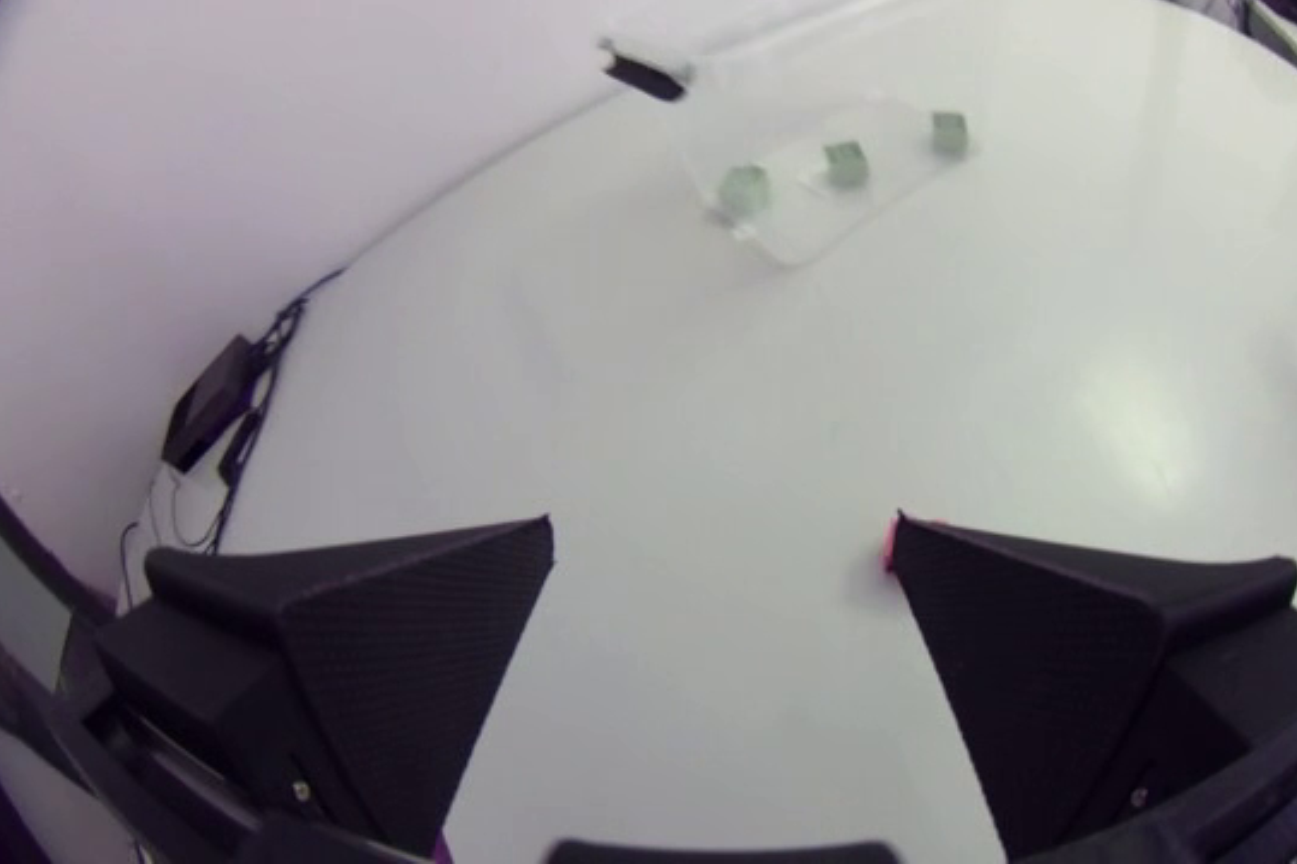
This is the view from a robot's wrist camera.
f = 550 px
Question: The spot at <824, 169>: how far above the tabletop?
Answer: approximately 49 mm

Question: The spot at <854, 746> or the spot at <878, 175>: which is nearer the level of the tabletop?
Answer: the spot at <854, 746>

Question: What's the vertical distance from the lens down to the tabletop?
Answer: approximately 285 mm

